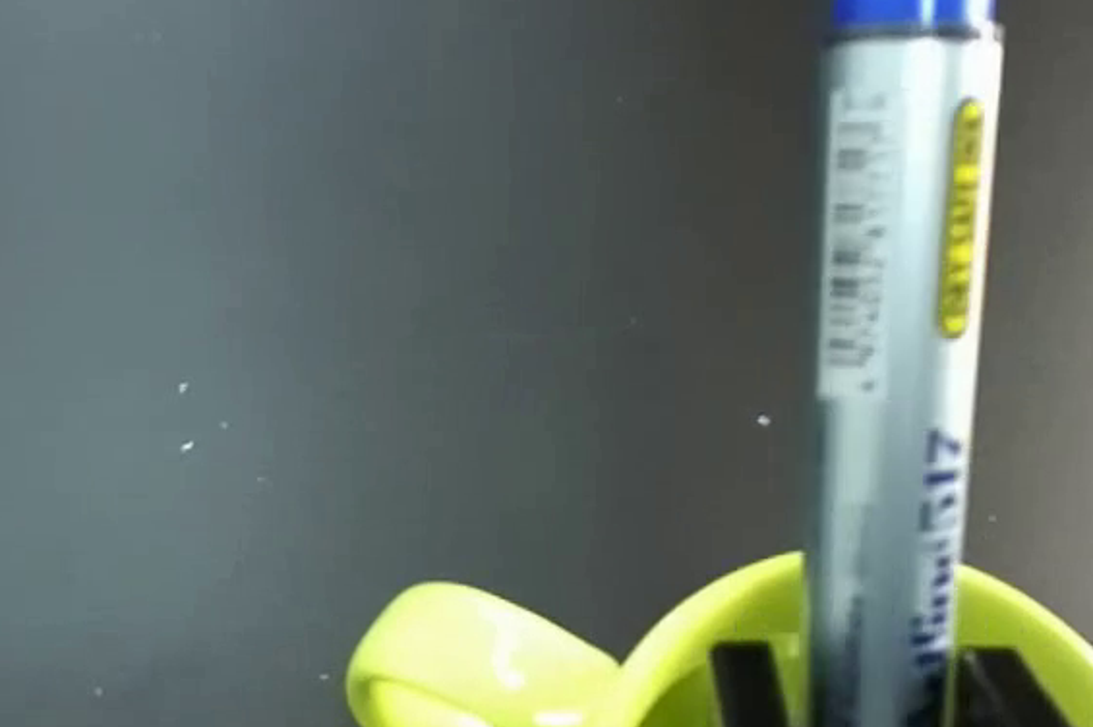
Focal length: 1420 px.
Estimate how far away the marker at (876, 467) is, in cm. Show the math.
True size ≈ 1.6 cm
Edge pixels: (819, 463), (965, 474)
Apparent size = √((965 − 819)² + (474 − 463)²) = 146 px
Depth = focal length × true size ÷ apparent size = 1420 × 1.6 ÷ 146 = 15.6 cm
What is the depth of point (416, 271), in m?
0.304
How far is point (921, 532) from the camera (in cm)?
15.7
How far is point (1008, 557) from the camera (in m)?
0.307
